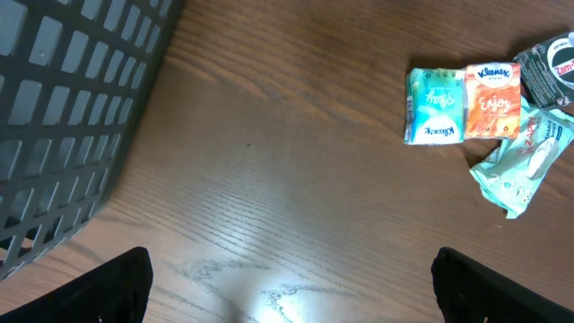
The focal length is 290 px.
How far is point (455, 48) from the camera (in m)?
0.31
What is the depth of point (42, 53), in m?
0.16
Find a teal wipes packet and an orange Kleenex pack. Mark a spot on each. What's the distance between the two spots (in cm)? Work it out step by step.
Teal wipes packet: pixel (508, 175), depth: about 28.3 cm
Orange Kleenex pack: pixel (493, 77), depth: about 28.0 cm
Difference in the image plane: about 9.7 cm
Depth difference = 28.3 - 28.0 = 0.3 cm
Total distance = sqrt(difference in the image plane^2 + depth difference^2) = sqrt(9.7^2 + 0.3^2) = 9.7 cm
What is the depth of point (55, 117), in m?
0.18
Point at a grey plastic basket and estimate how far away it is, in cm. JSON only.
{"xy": [82, 48], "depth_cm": 18.3}
